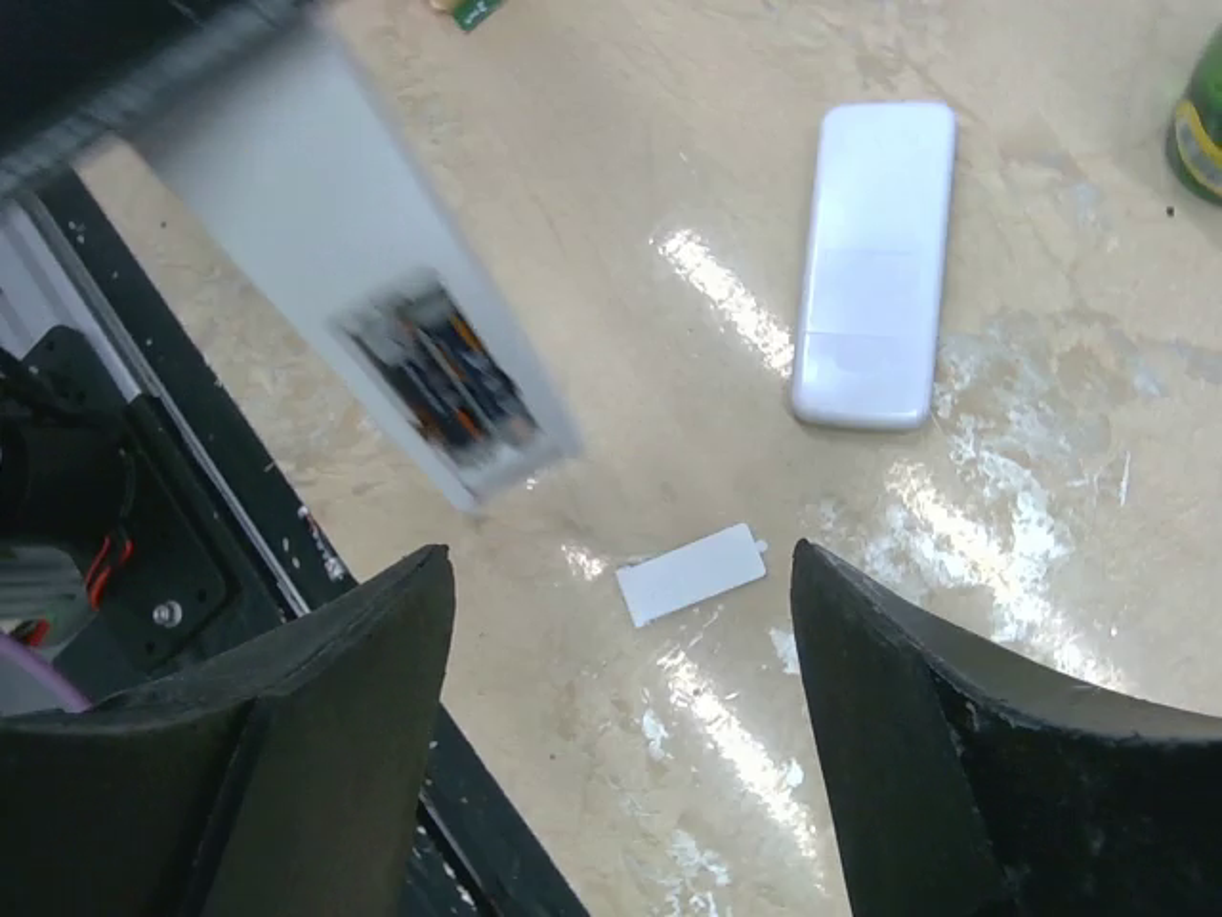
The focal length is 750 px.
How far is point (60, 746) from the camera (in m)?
0.045
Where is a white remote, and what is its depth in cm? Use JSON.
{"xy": [881, 211], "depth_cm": 29.8}
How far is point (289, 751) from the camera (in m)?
0.075
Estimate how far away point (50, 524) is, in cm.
35.4
